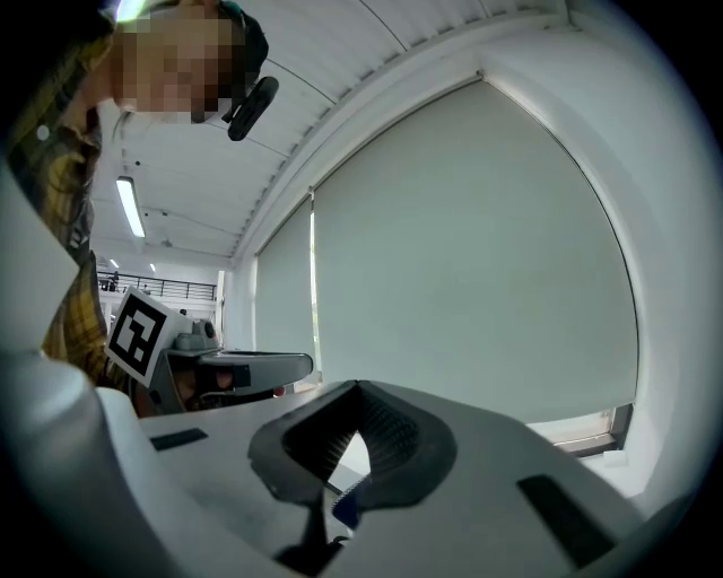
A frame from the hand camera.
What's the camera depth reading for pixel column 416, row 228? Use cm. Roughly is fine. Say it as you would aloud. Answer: seventy-six centimetres
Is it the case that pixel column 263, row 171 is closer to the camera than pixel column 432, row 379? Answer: no
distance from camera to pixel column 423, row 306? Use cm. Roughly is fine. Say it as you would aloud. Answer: seventy-one centimetres
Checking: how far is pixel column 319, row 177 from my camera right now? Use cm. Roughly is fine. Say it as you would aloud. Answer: one hundred thirty-six centimetres
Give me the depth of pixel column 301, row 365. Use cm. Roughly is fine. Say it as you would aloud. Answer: fifteen centimetres
